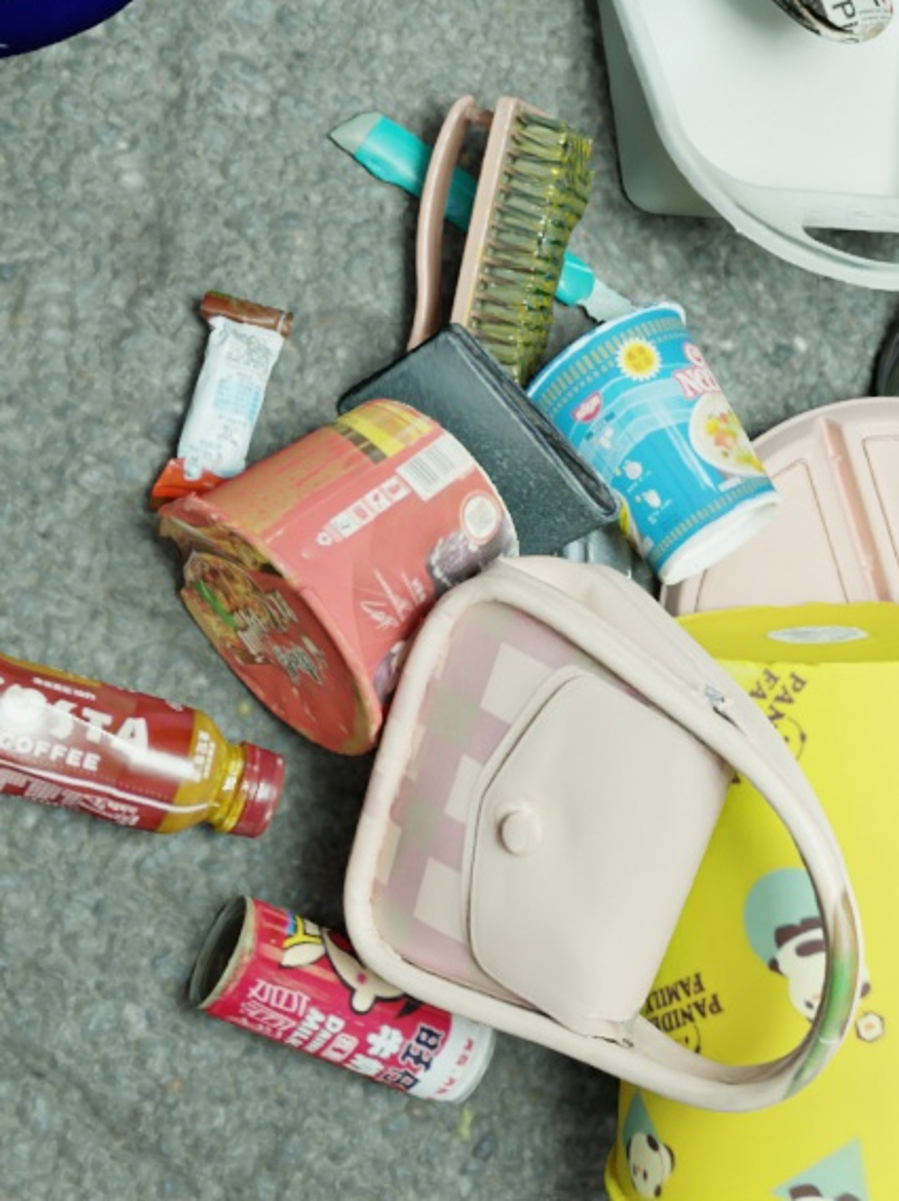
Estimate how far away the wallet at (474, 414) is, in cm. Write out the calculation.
Opposite edges: (392, 363), (607, 528)
Physical size ≈ 12.7 cm
Size in the image = sqrt((607 - 392)^2 + (528 - 363)^2) = 271 px
Focal length ≈ 1940 px
Distance = focal length * physical size / size in the image = 1940 * 12.7 / 271 = 90.9 cm
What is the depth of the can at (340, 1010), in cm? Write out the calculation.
Opposite edges: (206, 944), (489, 1061)
Physical size ≈ 13.9 cm
Size in the image = sqrt((489 - 206)^2 + (1061 - 944)^2) = 306 px
Distance = focal length * physical size / size in the image = 1940 * 13.9 / 306 = 88.1 cm
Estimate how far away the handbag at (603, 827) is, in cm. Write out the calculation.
Opposite edges: (372, 760), (863, 960)
Physical size ≈ 21.7 cm
Size in the image = sqrt((863 - 372)^2 + (960 - 760)^2) = 530 px
Distance = focal length * physical size / size in the image = 1940 * 21.7 / 530 = 79.4 cm
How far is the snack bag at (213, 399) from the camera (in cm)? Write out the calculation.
Opposite edges: (215, 291), (158, 508)
Physical size ≈ 10.3 cm
Size in the image = sqrt((215 - 158)^2 + (508 - 291)^2) = 224 px
Distance = focal length * physical size / size in the image = 1940 * 10.3 / 224 = 89.2 cm
